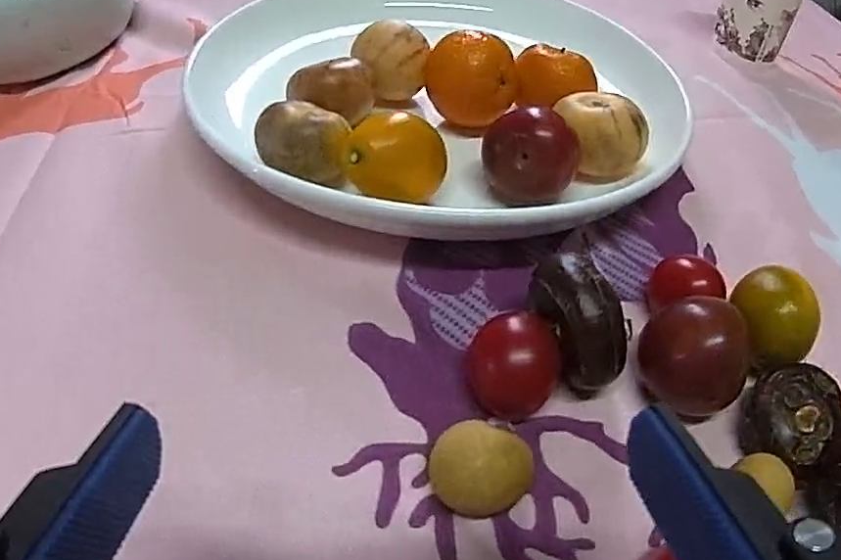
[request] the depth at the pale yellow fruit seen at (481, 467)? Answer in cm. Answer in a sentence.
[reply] The range from the camera to the pale yellow fruit seen at (481, 467) is 14.8 centimeters.
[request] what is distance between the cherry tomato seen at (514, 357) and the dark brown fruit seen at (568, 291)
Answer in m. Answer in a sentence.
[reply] A string stretched from the cherry tomato seen at (514, 357) to the dark brown fruit seen at (568, 291) would measure 0.026 meters.
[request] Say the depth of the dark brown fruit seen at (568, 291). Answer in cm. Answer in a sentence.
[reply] The dark brown fruit seen at (568, 291) sits 17.5 centimeters from the camera.
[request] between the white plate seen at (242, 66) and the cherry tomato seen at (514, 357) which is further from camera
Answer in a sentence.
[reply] Of the white plate seen at (242, 66) and the cherry tomato seen at (514, 357), the one with the larger depth is the white plate.
